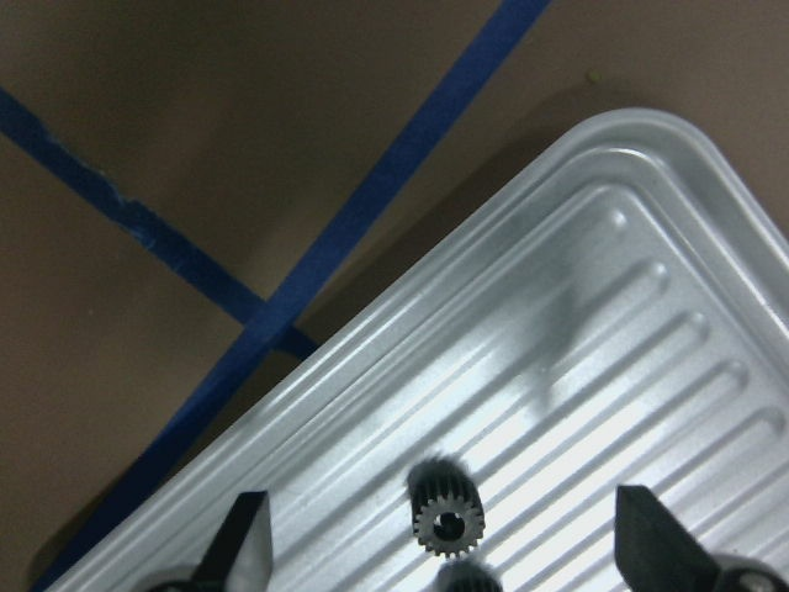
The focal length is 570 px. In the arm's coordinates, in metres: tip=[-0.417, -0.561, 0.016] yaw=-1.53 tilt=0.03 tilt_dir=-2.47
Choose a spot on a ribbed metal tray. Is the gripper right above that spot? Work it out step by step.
Ribbed metal tray: pixel (584, 344)
Where the gripper would land: (436, 487)
Gap right in the image ≈ 0.045 m
Gap up in the image ≈ 0.040 m
Image right, in the arm's axes = (cos(yaw), sin(yaw)) = (cos(-1.53), sin(-1.53)) = (0.041, -0.999)
Image up, in the arm's axes = (-sin(yaw), cos(yaw)) = (0.999, 0.041)
Move = gap right · image right + gap up · image up = 0.045 · (0.041, -0.999) + 0.040 · (0.999, 0.041) = (0.042, -0.043) m
New position = tip + move = (-0.417, -0.561) + (0.042, -0.043) = (-0.375, -0.604) m
Distance to move = √(0.042² + (-0.043)²) = 0.060 m
Lined up (within 0.02 m)? 0.060 ≥ 0.02, so no
